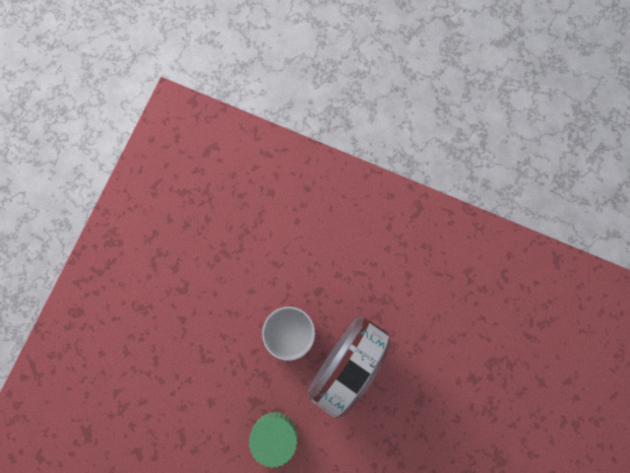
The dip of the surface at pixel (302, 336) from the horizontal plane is 0 deg.
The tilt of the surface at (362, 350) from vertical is 65 deg.
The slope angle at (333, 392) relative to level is 33 deg.
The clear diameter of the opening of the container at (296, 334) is 46 mm.
